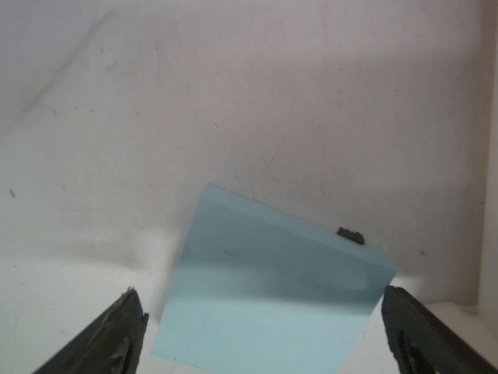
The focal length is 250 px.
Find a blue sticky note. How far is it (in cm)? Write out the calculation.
Location: (278, 288)
Edge pixels: (177, 267), (357, 337)
Apparent size = sqrt((357 - 177)**2 + (337 - 267)**2) = 193 px
Real size ~ 7.5 cm
Depth = focal length * real size / apparent size = 250 * 7.5 / 193 = 9.7 cm
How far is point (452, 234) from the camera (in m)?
0.093
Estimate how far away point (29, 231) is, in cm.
10.3
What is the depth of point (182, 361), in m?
0.106
